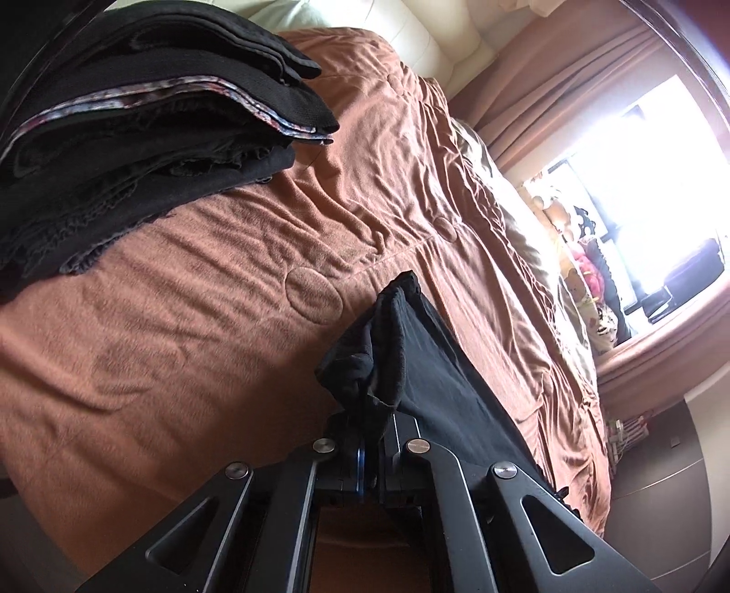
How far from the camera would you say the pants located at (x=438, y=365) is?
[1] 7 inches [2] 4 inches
1
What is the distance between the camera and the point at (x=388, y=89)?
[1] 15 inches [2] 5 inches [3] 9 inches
1
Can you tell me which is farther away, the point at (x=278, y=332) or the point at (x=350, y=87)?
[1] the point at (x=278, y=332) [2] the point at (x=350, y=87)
2
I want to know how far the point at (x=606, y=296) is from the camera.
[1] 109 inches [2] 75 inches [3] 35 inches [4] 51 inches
4
